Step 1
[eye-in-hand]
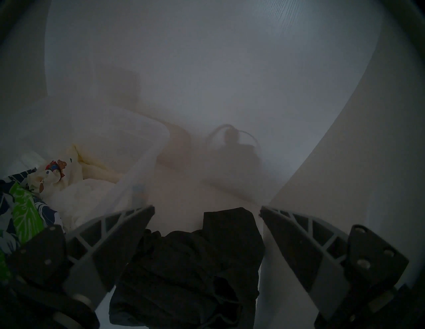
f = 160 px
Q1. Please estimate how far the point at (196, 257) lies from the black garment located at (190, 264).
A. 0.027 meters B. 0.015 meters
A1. B

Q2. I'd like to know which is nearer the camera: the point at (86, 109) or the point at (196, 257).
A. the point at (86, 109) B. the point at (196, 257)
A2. B

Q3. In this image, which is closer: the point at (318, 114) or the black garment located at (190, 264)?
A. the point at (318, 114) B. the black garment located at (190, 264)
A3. B

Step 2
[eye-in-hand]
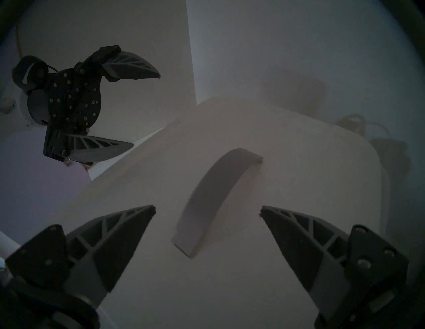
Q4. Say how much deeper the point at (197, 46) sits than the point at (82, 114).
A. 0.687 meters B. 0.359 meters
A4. B

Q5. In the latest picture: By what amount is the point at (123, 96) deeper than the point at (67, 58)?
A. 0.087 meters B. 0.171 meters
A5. B

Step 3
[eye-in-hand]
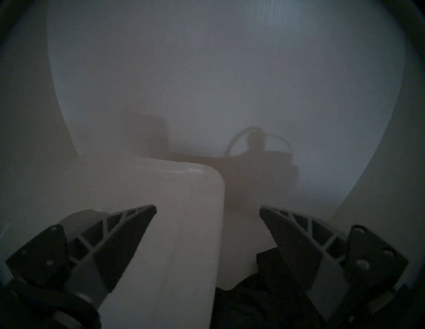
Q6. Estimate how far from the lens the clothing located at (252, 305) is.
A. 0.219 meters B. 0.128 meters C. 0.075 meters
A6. A

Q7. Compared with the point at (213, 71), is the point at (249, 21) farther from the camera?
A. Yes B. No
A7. B

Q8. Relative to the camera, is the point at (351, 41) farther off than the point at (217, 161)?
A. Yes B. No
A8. B

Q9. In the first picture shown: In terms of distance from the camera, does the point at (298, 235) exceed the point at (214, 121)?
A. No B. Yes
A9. A

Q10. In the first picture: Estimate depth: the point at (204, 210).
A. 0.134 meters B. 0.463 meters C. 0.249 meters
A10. B

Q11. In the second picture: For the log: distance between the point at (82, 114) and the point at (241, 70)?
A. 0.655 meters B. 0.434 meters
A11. B

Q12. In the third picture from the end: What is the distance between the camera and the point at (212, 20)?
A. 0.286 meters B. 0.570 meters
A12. A

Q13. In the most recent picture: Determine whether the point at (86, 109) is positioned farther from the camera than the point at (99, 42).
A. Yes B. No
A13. A

